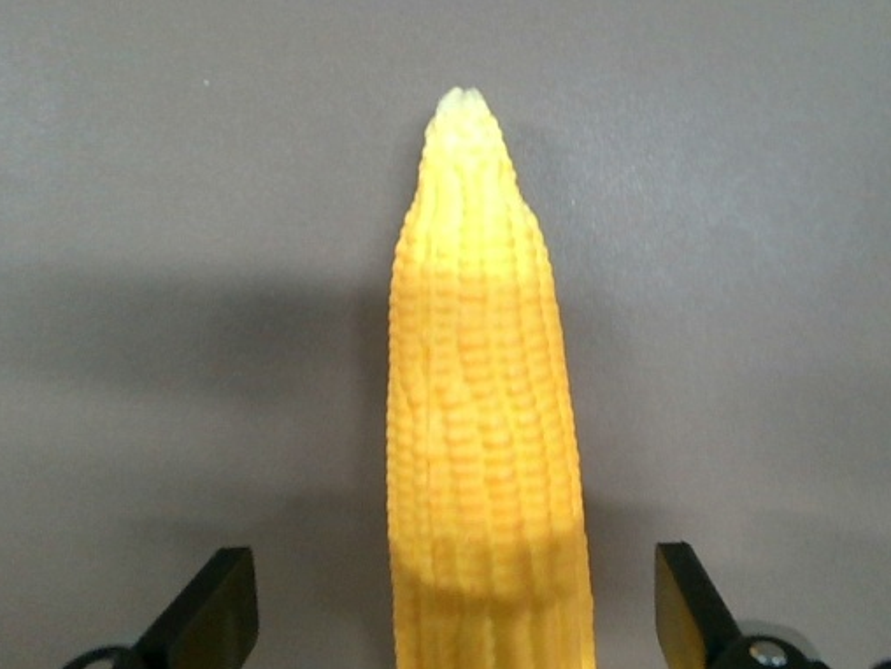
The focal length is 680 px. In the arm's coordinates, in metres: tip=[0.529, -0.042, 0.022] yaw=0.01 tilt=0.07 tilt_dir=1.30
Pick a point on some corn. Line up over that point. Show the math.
Corn: at (488, 543)
Where the gripper would land: (457, 555)
Error right in the picture ≈ 0.007 m
Error up in the picture ≈ 0.010 m
Picture right, in the arm's axes = (cos(yaw), sin(yaw)) = (cos(0.01), sin(0.01)) = (1.000, 0.010)
Picture up, in the arm's axes = (-sin(yaw), cos(yaw)) = (-0.010, 1.000)
Move = error right × picture right + error up × picture up = 0.007 × (1.000, 0.010) + 0.010 × (-0.010, 1.000) = (0.007, 0.010) m
New position = tip + move = (0.529, -0.042) + (0.007, 0.010) = (0.536, -0.032) m
Length of the move = √(0.007² + 0.010²) = 0.012 m
Lined up before moving (within 0.02 m)? 0.012 < 0.02, so yes
